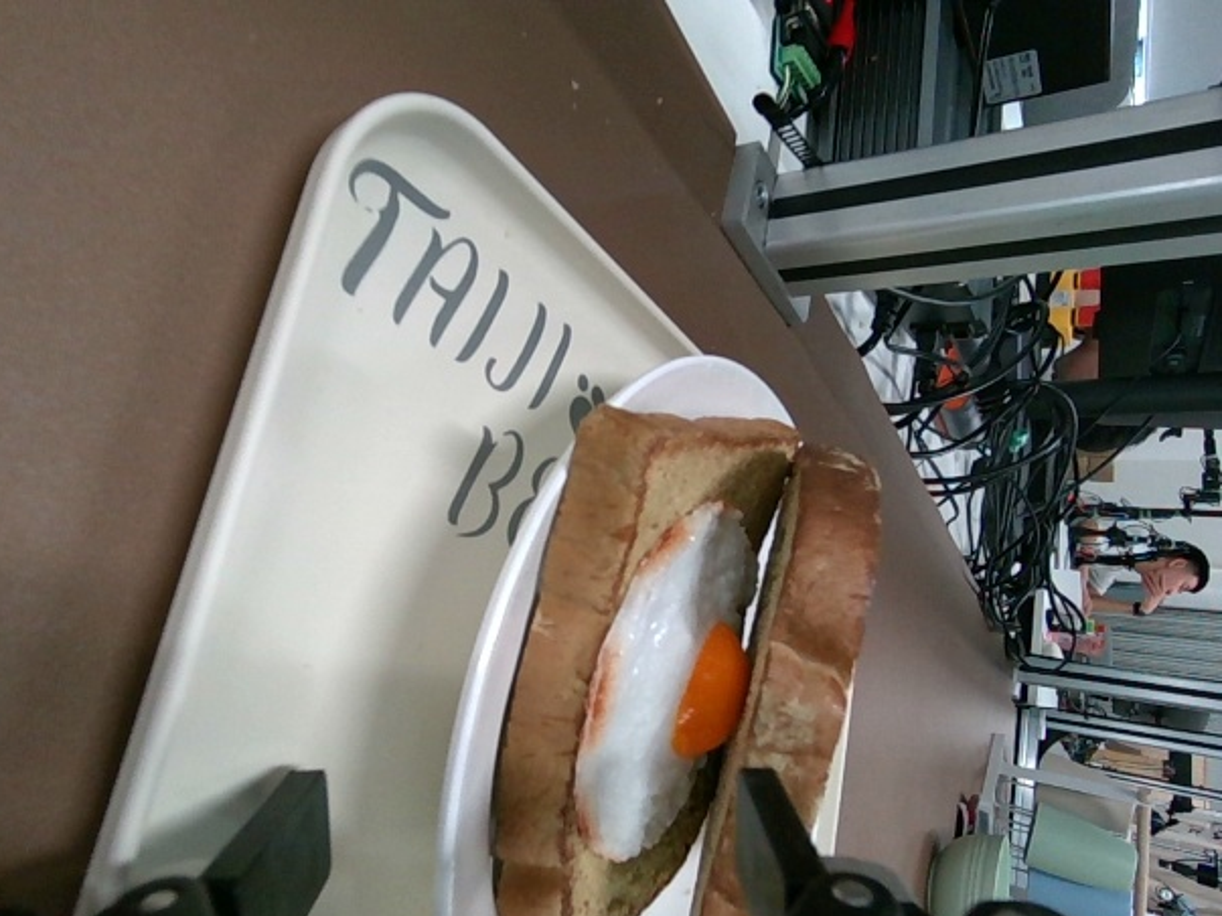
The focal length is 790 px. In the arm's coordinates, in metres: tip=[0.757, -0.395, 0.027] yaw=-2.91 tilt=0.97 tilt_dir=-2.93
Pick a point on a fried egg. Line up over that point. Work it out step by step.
Fried egg: at (665, 700)
Going straight down, the gripper lands at: (493, 779)
Error right in the image: about 0.027 m
Error up in the image: about 0.014 m
Image right, in the arm's axes = (cos(yaw), sin(yaw)) = (cos(-2.91), sin(-2.91)) = (-0.973, -0.230)
Image up, in the arm's axes = (-sin(yaw), cos(yaw)) = (0.230, -0.973)
Move = error right * image right + error up * image up = 0.027 * (-0.973, -0.230) + 0.014 * (0.230, -0.973) = (-0.023, -0.020) m
New position = tip + move = (0.757, -0.395) + (-0.023, -0.020) = (0.734, -0.415) m
Distance to move = sqrt((-0.023)^2 + (-0.020)^2) = 0.030 m
Lined up before moving (within 0.02 m)? 0.030 >= 0.02, so no
